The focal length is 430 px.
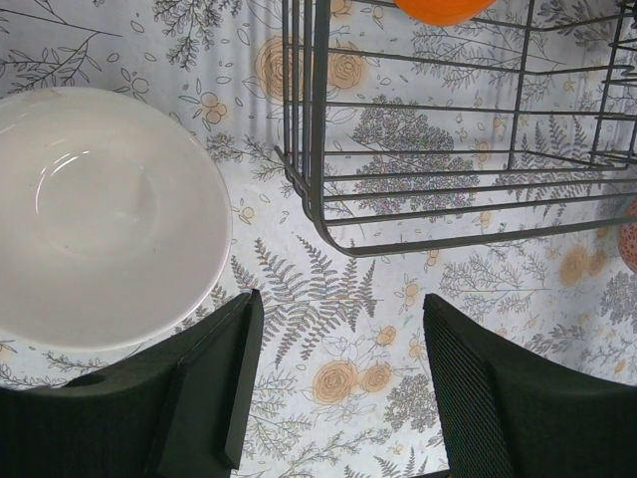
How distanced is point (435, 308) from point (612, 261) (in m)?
0.46

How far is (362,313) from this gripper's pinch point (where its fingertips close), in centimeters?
19.8

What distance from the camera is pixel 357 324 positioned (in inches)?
13.47

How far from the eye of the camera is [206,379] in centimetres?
9.3

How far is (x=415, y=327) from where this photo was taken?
36.9 cm

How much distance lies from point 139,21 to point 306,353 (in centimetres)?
24.0

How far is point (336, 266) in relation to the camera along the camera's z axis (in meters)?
0.32

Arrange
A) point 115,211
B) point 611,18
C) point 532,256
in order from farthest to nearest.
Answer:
point 532,256, point 611,18, point 115,211

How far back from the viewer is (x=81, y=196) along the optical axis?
0.778ft

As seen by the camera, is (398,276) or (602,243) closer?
(398,276)

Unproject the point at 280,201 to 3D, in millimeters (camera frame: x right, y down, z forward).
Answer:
(-25, -25, 289)

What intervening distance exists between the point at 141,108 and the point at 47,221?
97 mm

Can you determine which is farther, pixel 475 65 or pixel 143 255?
pixel 475 65

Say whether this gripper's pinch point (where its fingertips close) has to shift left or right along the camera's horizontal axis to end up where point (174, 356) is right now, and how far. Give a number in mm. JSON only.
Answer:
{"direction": "left", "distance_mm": 37}

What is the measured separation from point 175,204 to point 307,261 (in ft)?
0.33

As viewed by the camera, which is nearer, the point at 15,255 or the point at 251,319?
the point at 251,319

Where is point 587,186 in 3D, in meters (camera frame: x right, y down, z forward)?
(0.275, -0.053, 0.418)

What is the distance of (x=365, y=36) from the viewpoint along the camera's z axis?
0.28m

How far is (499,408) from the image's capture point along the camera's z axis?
0.07 m

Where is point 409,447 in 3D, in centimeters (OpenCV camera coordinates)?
(8.9, 20.2, 40.6)

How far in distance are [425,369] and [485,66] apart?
0.864 feet

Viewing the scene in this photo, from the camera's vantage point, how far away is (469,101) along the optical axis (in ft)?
1.09

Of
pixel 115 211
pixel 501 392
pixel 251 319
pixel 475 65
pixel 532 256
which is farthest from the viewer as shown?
pixel 532 256

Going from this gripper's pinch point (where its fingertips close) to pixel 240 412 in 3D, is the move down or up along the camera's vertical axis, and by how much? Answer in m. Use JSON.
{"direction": "down", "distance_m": 0.028}

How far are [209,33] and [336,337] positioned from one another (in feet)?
0.74

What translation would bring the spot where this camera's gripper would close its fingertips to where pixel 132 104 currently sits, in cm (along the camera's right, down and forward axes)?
(-8.6, -7.8, 3.8)

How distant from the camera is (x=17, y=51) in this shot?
21.6 cm
